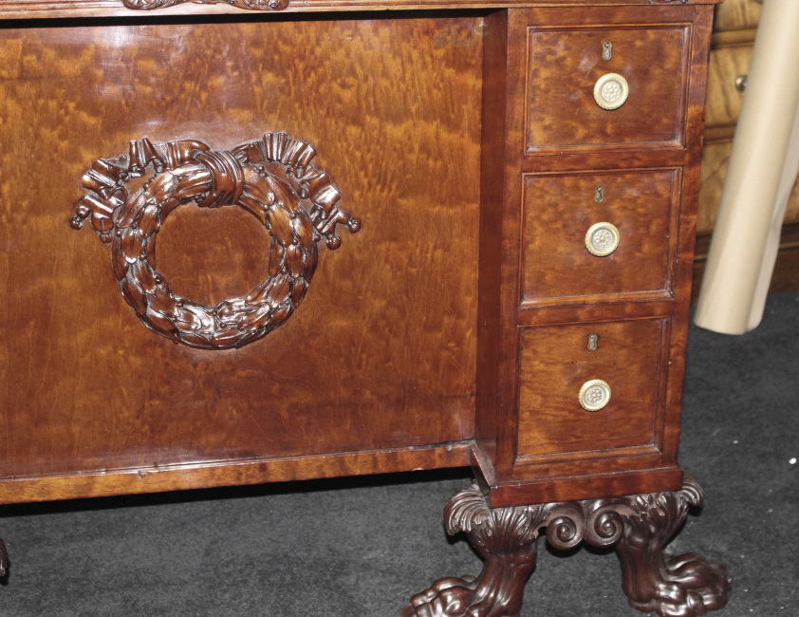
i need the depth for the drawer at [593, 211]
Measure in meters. 2.10 m
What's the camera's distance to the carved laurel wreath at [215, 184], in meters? 2.10 m
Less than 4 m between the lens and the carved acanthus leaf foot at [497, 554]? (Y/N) Y
